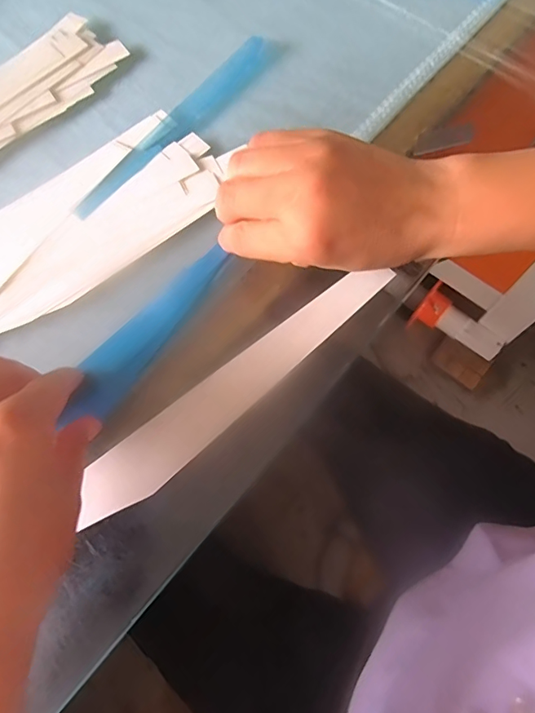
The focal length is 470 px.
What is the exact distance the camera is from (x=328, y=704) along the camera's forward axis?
477 millimetres

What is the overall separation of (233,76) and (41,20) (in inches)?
7.81

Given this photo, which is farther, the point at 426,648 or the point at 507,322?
the point at 507,322

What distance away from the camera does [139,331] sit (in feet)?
0.973

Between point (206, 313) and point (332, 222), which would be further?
point (206, 313)

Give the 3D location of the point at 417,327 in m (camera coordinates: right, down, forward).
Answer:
(0.350, -0.067, 1.087)

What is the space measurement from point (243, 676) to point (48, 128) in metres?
0.540

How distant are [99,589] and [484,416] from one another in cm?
103.4

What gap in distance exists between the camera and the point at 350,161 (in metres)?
0.245

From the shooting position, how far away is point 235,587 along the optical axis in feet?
1.732

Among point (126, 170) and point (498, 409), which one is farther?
point (498, 409)

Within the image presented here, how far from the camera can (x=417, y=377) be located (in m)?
1.093

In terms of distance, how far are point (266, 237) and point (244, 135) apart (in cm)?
15.4

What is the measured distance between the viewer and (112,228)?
0.321 m

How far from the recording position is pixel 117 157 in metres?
0.340

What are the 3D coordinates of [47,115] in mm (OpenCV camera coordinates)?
(-170, -187, 363)

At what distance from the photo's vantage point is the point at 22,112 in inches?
14.15

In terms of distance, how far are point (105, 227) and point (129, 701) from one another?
3.225ft

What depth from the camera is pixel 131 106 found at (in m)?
0.372

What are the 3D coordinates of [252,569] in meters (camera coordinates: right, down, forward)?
(-0.018, 0.248, 0.547)

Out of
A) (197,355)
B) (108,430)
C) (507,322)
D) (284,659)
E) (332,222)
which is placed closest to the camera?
(332,222)

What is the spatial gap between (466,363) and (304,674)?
0.802 m

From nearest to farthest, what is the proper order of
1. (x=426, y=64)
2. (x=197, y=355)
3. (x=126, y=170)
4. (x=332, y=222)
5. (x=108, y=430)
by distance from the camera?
(x=332, y=222) < (x=108, y=430) < (x=197, y=355) < (x=126, y=170) < (x=426, y=64)
